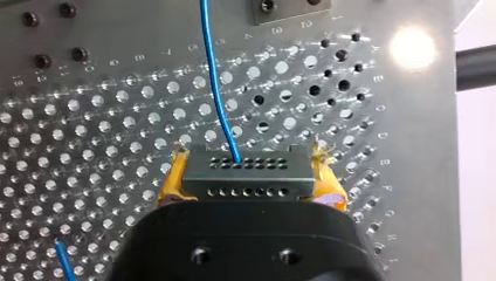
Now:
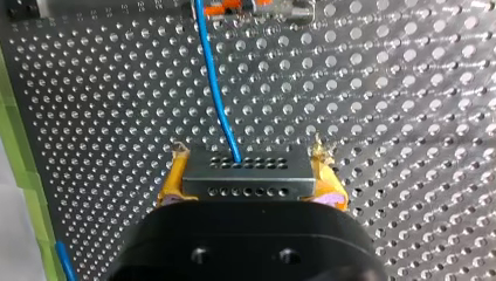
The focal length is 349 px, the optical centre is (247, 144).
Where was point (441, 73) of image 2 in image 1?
[53, 179]
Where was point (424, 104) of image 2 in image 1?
[50, 208]
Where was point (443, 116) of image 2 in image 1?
[69, 217]
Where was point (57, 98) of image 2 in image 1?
out of view
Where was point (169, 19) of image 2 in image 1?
out of view
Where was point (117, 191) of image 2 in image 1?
out of view
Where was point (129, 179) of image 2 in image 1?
out of view
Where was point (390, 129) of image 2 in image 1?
[32, 233]
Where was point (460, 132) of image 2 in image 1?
[86, 230]
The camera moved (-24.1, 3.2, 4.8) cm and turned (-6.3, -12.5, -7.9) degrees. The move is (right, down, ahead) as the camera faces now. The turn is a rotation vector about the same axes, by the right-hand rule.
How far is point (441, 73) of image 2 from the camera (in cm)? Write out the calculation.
In image 1: (53, 179)
Lens distortion: small
With the camera's turn undone = (53, 179) rotated by (6.3, 12.5, 7.9) degrees = (143, 119)
Parallax in x = 143 − 441 = -298 px
Pixels from centre = 143 − 247 = -104 px
Depth = (focal length × move right − pixels from centre × move ahead) ÷ parallax = (349 × (-24.1) − (-104) × 4.8) ÷ (-298) = (-8410.9 − (-499.2)) ÷ (-298) = -7911.7 ÷ (-298) = 26.5 cm
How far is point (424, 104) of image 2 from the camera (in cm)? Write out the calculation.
In image 1: (50, 208)
Lens distortion: small
With the camera's turn undone = (50, 208) rotated by (6.3, 12.5, 7.9) degrees = (138, 145)
Parallax in x = 138 − 424 = -286 px
Pixels from centre = 138 − 247 = -109 px
Depth = (focal length × move right − pixels from centre × move ahead) ÷ parallax = (349 × (-24.1) − (-109) × 4.8) ÷ (-286) = (-8410.9 − (-523.2)) ÷ (-286) = -7887.7 ÷ (-286) = 27.6 cm
